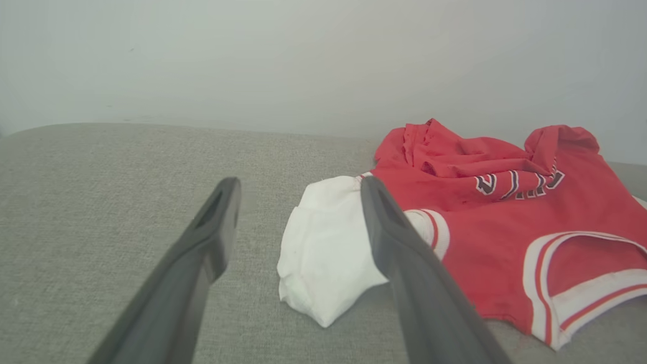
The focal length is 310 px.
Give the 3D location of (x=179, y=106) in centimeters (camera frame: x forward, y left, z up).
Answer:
(55.6, 27.2, 14.3)

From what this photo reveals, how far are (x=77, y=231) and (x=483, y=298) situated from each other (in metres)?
0.291

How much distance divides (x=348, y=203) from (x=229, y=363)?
0.476 ft

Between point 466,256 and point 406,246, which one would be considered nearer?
point 406,246

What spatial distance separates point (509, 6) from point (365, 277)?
1.789 feet

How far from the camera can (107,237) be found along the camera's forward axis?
216 millimetres

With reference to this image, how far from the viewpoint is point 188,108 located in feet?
1.835

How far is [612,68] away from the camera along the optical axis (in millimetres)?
567

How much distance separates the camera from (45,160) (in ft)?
0.947

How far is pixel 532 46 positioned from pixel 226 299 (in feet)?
2.093

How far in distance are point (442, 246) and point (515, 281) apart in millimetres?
61

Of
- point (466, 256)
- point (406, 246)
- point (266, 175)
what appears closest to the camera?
point (406, 246)

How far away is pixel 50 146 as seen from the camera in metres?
0.314

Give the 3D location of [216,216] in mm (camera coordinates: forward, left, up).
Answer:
(82, 29, -9)

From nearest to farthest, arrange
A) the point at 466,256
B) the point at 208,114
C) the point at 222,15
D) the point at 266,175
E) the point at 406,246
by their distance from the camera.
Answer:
1. the point at 406,246
2. the point at 466,256
3. the point at 266,175
4. the point at 222,15
5. the point at 208,114

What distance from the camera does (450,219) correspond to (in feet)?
0.724

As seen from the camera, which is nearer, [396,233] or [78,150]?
[396,233]

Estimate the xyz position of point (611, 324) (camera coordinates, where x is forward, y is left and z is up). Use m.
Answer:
(0.210, -0.198, -0.098)

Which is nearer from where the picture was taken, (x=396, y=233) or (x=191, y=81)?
(x=396, y=233)

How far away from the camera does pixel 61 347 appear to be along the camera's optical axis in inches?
6.15

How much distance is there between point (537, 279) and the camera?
0.220m

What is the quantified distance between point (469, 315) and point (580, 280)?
235 mm

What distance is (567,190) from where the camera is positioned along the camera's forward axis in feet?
1.049
